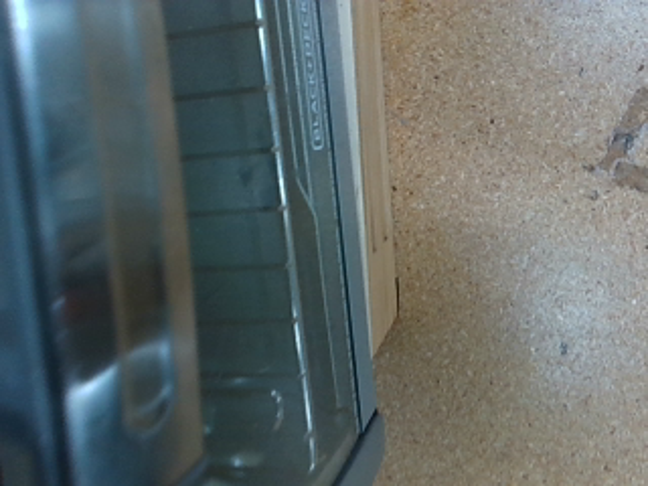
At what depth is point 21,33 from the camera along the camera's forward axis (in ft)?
0.20

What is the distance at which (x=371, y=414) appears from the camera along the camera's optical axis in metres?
0.26

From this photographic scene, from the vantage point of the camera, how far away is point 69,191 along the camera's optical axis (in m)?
0.07

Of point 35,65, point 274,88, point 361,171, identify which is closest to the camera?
point 35,65

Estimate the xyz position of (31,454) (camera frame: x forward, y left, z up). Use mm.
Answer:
(72, 35, -25)

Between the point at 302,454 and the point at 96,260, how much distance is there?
16.2 cm

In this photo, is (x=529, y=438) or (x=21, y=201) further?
(x=529, y=438)

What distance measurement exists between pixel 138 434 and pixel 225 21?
0.15m

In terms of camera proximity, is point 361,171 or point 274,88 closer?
point 274,88

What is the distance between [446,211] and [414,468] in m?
0.14

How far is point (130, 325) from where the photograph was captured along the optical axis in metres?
0.07

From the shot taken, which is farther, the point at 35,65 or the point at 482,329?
the point at 482,329

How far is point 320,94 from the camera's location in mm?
221

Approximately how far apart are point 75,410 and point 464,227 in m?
0.26

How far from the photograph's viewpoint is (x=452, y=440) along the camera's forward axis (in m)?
0.34

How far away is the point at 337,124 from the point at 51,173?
0.569 ft

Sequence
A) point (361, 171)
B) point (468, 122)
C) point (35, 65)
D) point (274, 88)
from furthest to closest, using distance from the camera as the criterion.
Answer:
point (468, 122)
point (361, 171)
point (274, 88)
point (35, 65)

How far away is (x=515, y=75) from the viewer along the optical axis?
0.956ft

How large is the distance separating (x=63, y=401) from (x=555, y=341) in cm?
28.0

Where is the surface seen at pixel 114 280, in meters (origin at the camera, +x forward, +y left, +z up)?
(0.071, 0.025, -0.004)

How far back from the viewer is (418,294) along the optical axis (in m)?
0.32

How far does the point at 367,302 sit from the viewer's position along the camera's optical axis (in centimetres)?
26.2

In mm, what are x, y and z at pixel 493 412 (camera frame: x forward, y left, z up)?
(326, -83, -89)
